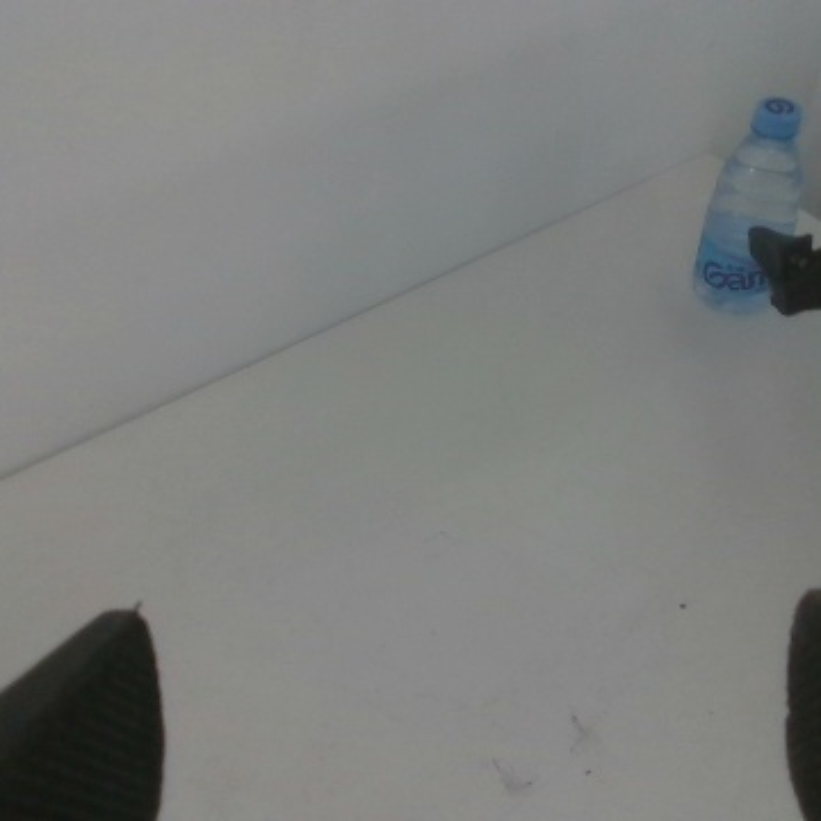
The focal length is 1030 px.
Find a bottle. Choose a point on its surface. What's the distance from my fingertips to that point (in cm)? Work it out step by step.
Where the fingertips would meet: pixel (483, 664), depth ≈ 11.9 cm
Bottle: pixel (756, 192), depth ≈ 72.3 cm
Forward = object depth − fingertip depth = 72.3 − 11.9 = 60.4 cm
Right of the fingertips ≈ 20.9 cm
Down from the fingertips ≈ -18.5 cm
Distance = √(forward² + right² + down²) = √(60.4² + 20.9² + (-18.5)²) = 66.5 cm
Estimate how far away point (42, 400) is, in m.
0.680
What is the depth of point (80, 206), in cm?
60.6
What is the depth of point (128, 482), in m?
0.696
